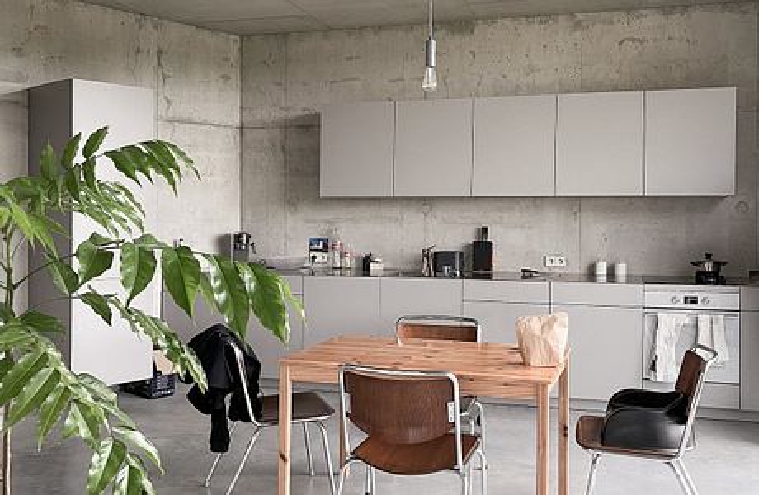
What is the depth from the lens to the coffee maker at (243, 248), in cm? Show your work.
Opposite edges: (243, 231), (243, 262)
Actual size parallel to the image plane ≈ 28.5 cm
Apparent size = 262 − 231 = 31 px
Focal length ≈ 870 px
Distance from the camera = focal length × actual size ÷ apparent size = 870 × 28.5 ÷ 31 = 799.8 cm
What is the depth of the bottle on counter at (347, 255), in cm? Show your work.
Opposite edges: (348, 244), (348, 271)
Actual size parallel to the image plane ≈ 24.5 cm
Apparent size = 271 − 244 = 27 px
Distance from the camera = focal length × actual size ÷ apparent size = 870 × 24.5 ÷ 27 = 789.4 cm
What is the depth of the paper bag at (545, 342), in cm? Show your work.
Opposite edges: (543, 314), (542, 366)
Actual size parallel to the image plane ≈ 23.3 cm
Apparent size = √((543 − 542)² + (366 − 314)²) = 52 px
Distance from the camera = focal length × actual size ÷ apparent size = 870 × 23.3 ÷ 52 = 389.8 cm
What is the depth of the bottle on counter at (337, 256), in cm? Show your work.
Opposite edges: (336, 239), (336, 269)
Actual size parallel to the image plane ≈ 27.2 cm
Apparent size = 269 − 239 = 30 px
Distance from the camera = focal length × actual size ÷ apparent size = 870 × 27.2 ÷ 30 = 788.8 cm
